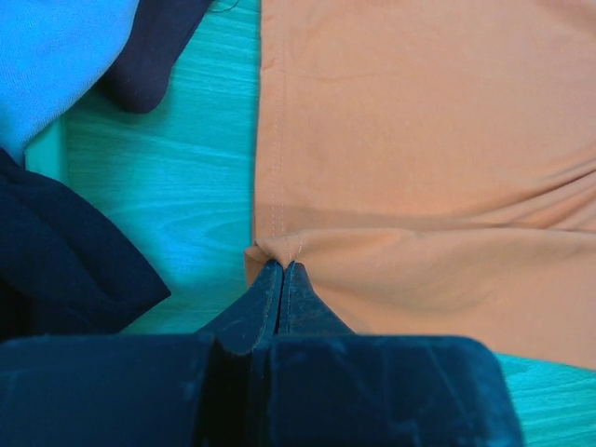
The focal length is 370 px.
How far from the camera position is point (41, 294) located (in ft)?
0.366

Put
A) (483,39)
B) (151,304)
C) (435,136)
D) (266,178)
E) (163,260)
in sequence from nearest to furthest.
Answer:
(151,304)
(163,260)
(266,178)
(435,136)
(483,39)

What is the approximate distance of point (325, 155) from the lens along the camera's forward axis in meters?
0.238

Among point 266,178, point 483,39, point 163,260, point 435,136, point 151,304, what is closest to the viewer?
point 151,304

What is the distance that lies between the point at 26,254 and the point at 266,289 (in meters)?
0.071

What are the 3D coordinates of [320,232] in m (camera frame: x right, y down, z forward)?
(0.012, 0.002, 0.211)

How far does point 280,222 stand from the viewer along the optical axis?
22.1 cm

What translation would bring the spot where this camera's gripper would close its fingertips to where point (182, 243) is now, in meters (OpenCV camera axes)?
(-0.061, -0.008, 0.055)

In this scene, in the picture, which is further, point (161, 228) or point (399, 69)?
point (399, 69)

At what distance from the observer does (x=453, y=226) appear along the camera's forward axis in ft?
0.817

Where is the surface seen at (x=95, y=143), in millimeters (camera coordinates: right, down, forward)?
(-114, -47, 201)

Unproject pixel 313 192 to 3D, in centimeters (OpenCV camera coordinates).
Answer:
(0.8, -2.3, 23.0)

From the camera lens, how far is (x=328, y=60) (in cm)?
25.0

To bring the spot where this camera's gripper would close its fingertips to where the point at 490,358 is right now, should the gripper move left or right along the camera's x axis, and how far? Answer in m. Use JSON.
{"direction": "right", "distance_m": 0.023}

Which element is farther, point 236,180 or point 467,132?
point 467,132

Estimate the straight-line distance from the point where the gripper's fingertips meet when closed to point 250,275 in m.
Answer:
0.060

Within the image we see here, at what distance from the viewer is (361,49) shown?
25.9cm

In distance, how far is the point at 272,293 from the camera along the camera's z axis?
0.106 m

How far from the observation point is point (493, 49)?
291 millimetres

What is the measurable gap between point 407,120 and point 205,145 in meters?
0.142

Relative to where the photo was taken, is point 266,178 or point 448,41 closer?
point 266,178

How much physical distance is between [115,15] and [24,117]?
2.29 inches

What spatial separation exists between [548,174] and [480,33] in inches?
4.93

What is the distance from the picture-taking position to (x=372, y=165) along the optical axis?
24.5cm

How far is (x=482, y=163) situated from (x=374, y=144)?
0.287ft

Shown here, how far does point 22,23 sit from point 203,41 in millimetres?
115

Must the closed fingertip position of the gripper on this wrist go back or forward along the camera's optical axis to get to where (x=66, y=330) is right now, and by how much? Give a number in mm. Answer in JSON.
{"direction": "back", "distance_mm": 25}
